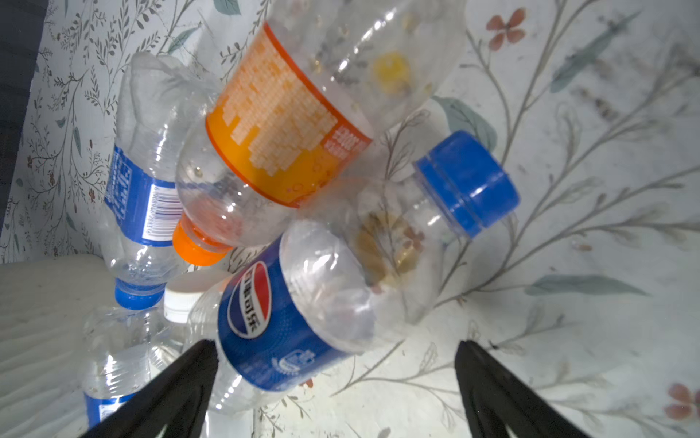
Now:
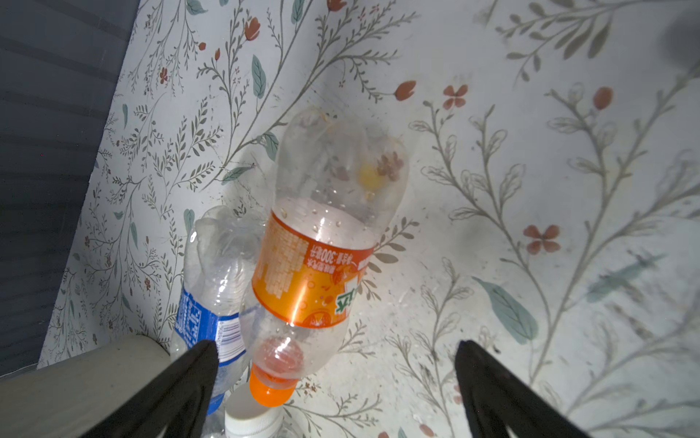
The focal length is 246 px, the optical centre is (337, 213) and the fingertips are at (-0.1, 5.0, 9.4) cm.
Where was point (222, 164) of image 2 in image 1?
[168, 32]
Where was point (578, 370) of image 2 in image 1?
[536, 177]
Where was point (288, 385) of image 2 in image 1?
[221, 250]
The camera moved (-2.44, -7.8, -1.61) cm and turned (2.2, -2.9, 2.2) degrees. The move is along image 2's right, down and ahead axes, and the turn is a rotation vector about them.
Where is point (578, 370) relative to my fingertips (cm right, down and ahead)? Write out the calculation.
Same point in image 1: (536, 177)
Lens distortion: small
With the camera's turn undone = (536, 177) rotated by (-2.2, 2.9, -2.2) degrees = (555, 177)
Disparity in y = 177 − 370 = -193 px
Pixels from centre = 177 − 213 = -36 px
Depth = (focal length × move down − pixels from centre × move ahead) ÷ disparity = (246 × (-7.8) − (-36) × (-1.61)) ÷ (-193) = (-1918.8 − 57.96) ÷ (-193) = -1976.76 ÷ (-193) = 10.2 cm
Right of the camera ≈ 10.0 cm
Down from the camera ≈ 6.1 cm
Offset = (right, down, depth) − fingertips = (10.0, 6.1, 10.2) − (-0.1, 5.0, 9.4) = (10.1, 1.1, 0.8) cm
Would closing now pinch that exact spot? no
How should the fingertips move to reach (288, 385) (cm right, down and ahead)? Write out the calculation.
Same point in image 1: (221, 250)
Lens distortion: small
With the camera's turn undone = (221, 250) rotated by (-2.2, 2.9, -2.2) degrees = (237, 263)
Disparity in y = 263 − 385 = -122 px
Pixels from centre = 263 − 213 = 50 px
Depth = (focal length × move down − pixels from centre × move ahead) ÷ disparity = (246 × (-7.8) − 50 × (-1.61)) ÷ (-122) = (-1918.8 − (-80.5)) ÷ (-122) = -1838.3 ÷ (-122) = 15.1 cm
Right of the camera ≈ -3.0 cm
Down from the camera ≈ 9.9 cm
Offset = (right, down, depth) − fingertips = (-3.0, 9.9, 15.1) − (-0.1, 5.0, 9.4) = (-2.9, 4.9, 5.7) cm
Would closing now pinch that exact spot? no
